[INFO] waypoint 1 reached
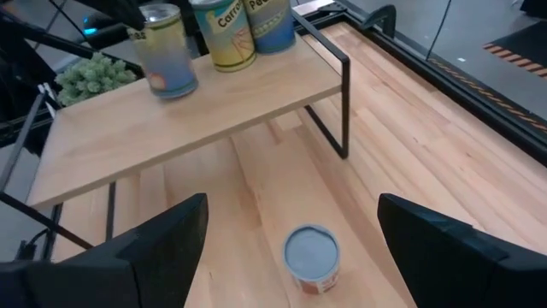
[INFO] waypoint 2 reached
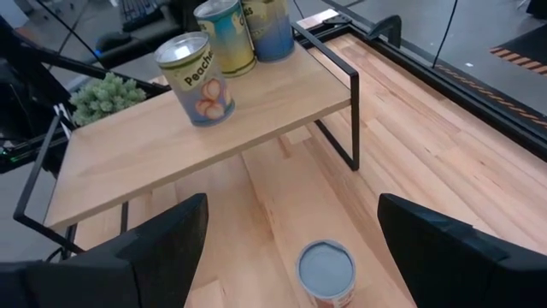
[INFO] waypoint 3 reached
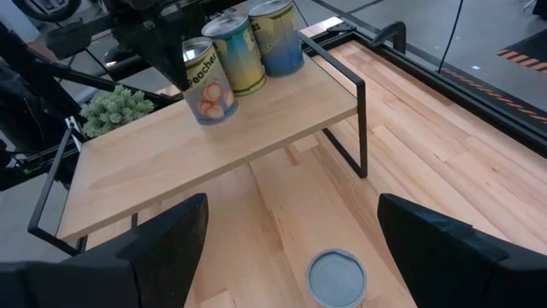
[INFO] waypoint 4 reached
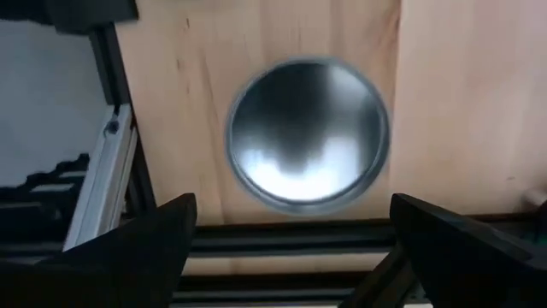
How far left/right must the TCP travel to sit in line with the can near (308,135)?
right 1.6 cm

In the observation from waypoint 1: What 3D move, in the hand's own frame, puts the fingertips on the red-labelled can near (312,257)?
right 3.5 cm / down 15.8 cm / forward 15.2 cm

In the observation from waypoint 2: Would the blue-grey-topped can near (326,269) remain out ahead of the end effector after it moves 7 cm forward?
yep

